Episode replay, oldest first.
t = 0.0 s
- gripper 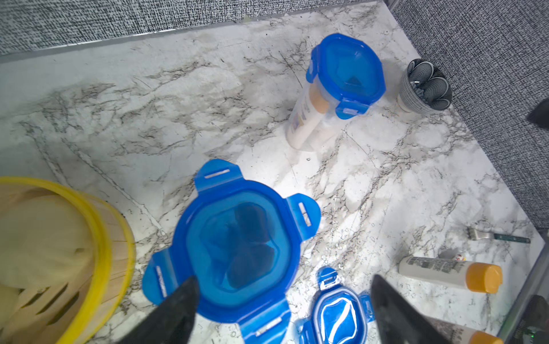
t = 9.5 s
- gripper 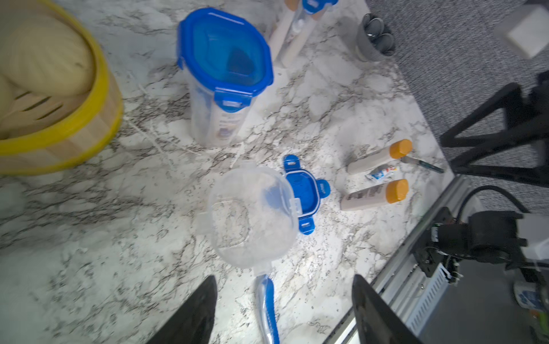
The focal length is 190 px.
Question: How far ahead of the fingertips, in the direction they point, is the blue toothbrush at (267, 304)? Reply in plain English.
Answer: I'd say 3.8 in.

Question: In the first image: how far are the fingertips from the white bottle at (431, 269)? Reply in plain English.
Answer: About 11.3 in.

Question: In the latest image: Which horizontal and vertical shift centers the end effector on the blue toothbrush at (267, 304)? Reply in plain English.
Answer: Roughly 0.7 in left and 7.0 in down.

